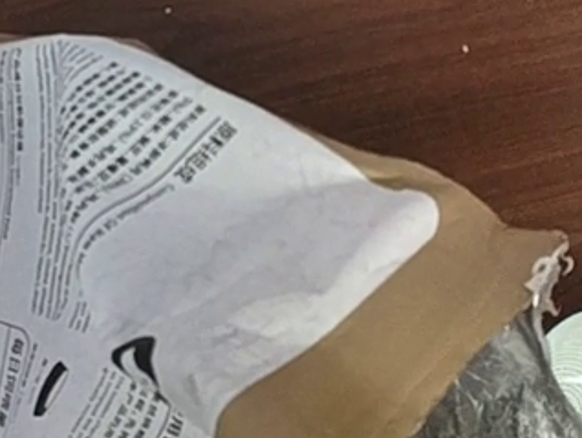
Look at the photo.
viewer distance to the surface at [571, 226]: 37.3 cm.
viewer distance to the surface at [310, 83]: 37.9 cm.
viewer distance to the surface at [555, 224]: 37.3 cm.
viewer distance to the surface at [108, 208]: 14.6 cm.
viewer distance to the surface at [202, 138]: 14.8 cm.
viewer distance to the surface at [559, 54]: 40.2 cm.
